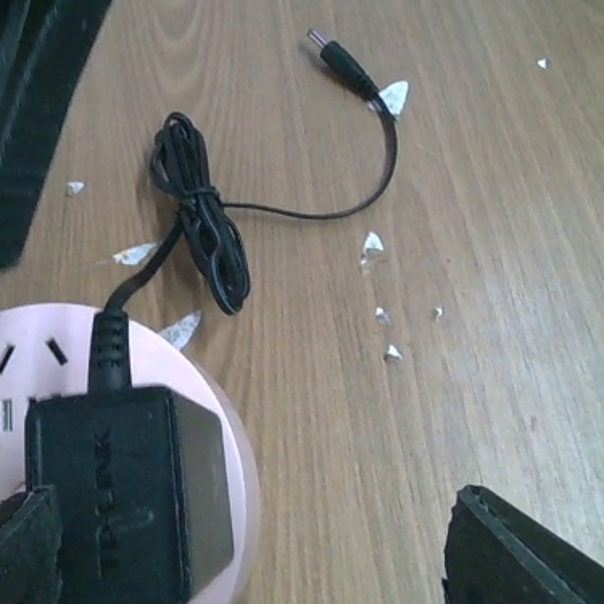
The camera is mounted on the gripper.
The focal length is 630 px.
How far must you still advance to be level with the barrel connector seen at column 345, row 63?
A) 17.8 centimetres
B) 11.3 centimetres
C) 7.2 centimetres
A) 17.8 centimetres
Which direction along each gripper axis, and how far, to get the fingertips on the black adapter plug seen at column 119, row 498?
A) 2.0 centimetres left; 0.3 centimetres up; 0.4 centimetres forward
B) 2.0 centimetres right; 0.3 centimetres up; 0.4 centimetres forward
A) 2.0 centimetres left; 0.3 centimetres up; 0.4 centimetres forward
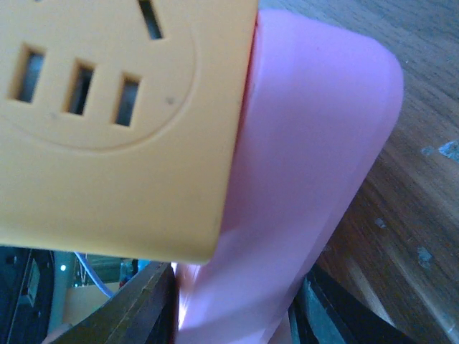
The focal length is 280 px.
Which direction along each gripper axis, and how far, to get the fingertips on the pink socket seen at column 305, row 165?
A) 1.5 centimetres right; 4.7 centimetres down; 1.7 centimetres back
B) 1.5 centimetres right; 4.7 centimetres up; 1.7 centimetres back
B) 1.5 centimetres right; 4.7 centimetres up; 1.7 centimetres back
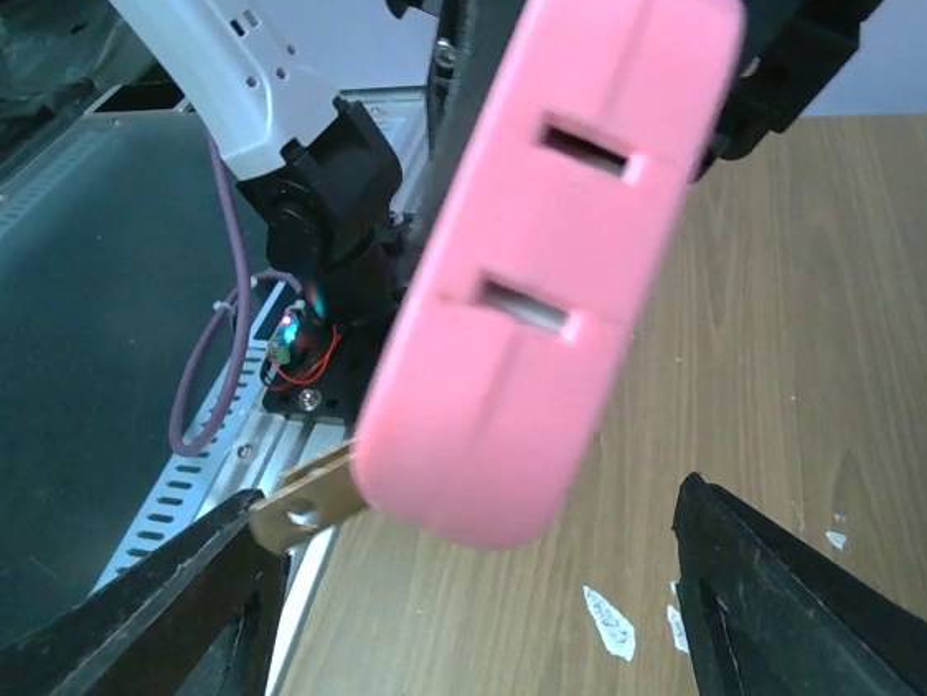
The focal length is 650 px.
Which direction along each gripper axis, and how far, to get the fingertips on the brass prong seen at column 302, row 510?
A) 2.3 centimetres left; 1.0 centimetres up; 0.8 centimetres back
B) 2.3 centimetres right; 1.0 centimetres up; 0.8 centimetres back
A) 2.3 centimetres left; 1.0 centimetres up; 0.8 centimetres back
